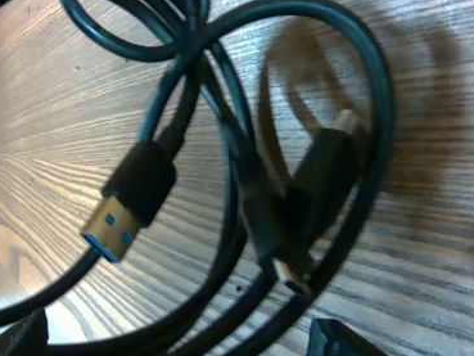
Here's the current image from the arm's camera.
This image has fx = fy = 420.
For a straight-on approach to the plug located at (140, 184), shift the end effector 13 mm to the left and 21 mm up.
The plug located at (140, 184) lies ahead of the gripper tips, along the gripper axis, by 39 mm.
